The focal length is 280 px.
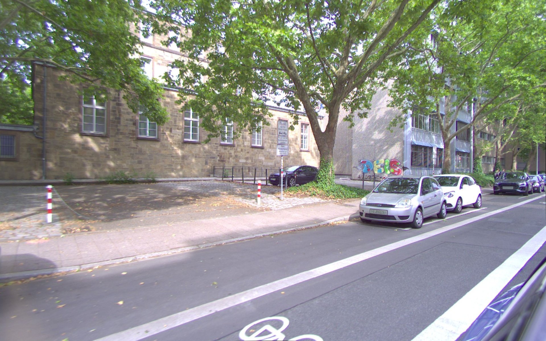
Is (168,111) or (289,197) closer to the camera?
(289,197)

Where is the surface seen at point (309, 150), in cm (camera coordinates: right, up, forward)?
(482, 197, 3391)

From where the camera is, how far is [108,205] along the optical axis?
969cm

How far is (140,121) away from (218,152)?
705 cm

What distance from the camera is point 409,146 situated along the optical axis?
27490 millimetres

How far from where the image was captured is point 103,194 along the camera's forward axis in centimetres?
1223

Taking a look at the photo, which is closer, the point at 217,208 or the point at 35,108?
the point at 217,208

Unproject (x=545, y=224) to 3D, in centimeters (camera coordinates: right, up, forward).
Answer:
(779, -156, 795)

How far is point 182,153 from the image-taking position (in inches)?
936

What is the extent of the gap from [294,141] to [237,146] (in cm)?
781

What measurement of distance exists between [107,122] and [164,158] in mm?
4693

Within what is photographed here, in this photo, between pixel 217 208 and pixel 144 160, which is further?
pixel 144 160

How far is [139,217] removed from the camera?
25.8 ft

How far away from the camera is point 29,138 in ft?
57.5

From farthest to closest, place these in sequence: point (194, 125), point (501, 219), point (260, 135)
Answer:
1. point (260, 135)
2. point (194, 125)
3. point (501, 219)

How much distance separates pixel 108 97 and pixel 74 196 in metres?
8.33

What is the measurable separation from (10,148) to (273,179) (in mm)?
16165

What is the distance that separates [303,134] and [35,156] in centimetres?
2466

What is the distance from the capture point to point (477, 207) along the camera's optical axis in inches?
480

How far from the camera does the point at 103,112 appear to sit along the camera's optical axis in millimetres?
20315

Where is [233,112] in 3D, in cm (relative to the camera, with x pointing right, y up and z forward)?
(-248, 363, 1932)

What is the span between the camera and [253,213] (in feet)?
30.3

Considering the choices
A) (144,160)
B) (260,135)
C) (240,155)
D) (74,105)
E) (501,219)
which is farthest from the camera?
(260,135)
